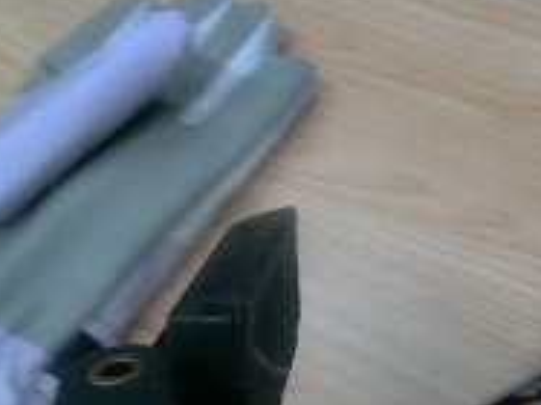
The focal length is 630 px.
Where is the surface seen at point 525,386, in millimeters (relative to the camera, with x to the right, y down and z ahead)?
(80, 58, 186)

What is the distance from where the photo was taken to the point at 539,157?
24.2cm

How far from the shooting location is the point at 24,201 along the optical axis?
225mm

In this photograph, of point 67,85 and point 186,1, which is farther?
point 186,1

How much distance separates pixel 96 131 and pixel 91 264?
48mm

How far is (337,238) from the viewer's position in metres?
0.234

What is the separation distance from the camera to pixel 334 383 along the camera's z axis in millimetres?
200

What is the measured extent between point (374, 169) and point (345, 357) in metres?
0.082

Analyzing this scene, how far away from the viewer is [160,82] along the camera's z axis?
0.763 ft

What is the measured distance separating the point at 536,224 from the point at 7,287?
17.9cm

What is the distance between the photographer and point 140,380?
0.225ft

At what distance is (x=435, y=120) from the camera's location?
264mm

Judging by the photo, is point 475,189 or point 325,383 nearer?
point 325,383

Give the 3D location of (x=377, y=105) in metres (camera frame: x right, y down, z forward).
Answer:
(0.048, -0.042, 0.274)

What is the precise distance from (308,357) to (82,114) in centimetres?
11.1

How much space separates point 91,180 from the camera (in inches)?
9.05

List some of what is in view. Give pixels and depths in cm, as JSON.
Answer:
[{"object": "small dark clip", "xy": [513, 397], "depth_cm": 18.4}]

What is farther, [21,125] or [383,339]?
[21,125]
